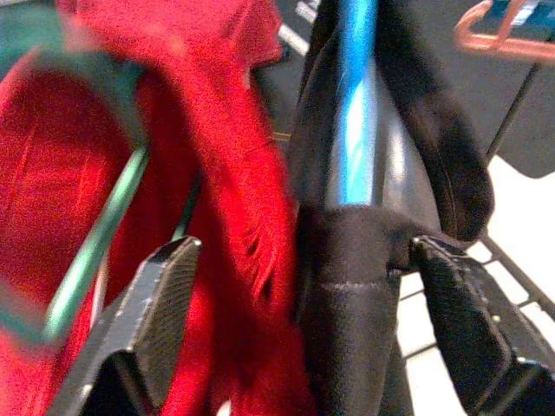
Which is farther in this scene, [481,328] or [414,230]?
[414,230]

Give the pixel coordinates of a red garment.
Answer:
[78,198]

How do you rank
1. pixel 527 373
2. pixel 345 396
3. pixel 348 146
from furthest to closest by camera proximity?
pixel 348 146 > pixel 345 396 > pixel 527 373

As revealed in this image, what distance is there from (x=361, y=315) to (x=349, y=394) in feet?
0.065

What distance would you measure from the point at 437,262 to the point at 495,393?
0.109 ft

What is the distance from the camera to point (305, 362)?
9.9 cm

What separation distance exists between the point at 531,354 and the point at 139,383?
0.076 metres

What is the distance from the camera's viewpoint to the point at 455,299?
0.083 metres

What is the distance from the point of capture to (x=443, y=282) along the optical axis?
0.293 feet

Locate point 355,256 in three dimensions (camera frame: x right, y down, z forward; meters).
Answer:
(0.022, 0.015, 0.103)

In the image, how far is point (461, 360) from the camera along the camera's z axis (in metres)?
0.079

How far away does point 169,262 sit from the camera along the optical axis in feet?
0.288

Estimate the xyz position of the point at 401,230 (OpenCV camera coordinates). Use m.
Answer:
(0.037, 0.007, 0.108)

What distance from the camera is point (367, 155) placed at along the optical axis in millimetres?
111

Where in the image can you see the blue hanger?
[355, 112]

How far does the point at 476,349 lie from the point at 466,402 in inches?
0.51

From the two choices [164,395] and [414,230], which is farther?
[414,230]

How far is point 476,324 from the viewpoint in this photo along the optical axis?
0.076 m

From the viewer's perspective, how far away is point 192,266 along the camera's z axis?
4.00 inches
